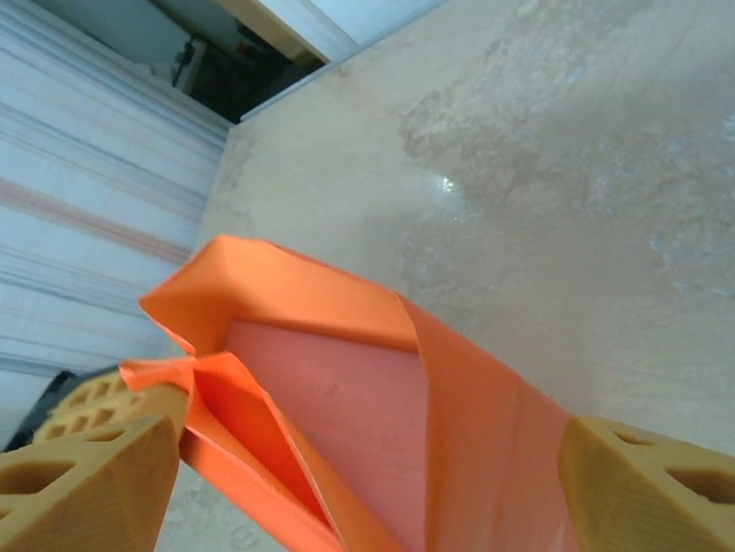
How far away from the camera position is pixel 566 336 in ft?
0.910

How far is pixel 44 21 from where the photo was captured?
647 millimetres

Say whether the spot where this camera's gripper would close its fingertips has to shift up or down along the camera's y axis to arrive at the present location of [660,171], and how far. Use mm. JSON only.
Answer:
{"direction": "up", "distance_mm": 95}

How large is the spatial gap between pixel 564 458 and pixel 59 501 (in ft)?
0.293

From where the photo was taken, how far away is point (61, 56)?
67.9 centimetres

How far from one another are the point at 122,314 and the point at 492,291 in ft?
2.075

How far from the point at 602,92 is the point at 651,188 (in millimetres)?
87

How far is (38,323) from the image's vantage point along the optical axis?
2.139 feet

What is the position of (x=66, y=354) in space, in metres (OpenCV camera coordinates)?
(-0.449, 0.122, 0.673)

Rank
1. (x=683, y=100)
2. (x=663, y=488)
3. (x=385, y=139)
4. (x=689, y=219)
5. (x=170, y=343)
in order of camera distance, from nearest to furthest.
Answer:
(x=663, y=488) < (x=689, y=219) < (x=683, y=100) < (x=385, y=139) < (x=170, y=343)

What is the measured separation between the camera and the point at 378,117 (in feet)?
1.637

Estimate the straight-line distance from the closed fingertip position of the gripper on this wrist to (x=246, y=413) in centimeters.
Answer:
10.2

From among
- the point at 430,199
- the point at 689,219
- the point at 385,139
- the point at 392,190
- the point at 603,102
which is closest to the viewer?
the point at 689,219

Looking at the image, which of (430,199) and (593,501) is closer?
(593,501)

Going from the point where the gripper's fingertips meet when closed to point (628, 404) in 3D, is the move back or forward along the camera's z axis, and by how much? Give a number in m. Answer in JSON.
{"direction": "forward", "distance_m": 0.149}

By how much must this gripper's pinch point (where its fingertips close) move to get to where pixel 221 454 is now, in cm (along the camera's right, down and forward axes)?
(-5.6, 3.6, 8.1)

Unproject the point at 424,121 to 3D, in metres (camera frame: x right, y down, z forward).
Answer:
(0.058, -0.149, 0.442)

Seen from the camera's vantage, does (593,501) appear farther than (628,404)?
No

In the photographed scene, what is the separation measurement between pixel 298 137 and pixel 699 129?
0.474 meters

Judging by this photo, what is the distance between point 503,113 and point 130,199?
627mm

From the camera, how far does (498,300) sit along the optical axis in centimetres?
31.9

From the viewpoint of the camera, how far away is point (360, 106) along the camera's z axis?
535mm

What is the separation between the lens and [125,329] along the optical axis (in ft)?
2.399

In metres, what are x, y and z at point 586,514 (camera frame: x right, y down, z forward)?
(0.042, 0.045, 0.084)

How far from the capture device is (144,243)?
2.487 ft

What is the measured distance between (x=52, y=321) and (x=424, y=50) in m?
0.638

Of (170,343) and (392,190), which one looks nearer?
(392,190)
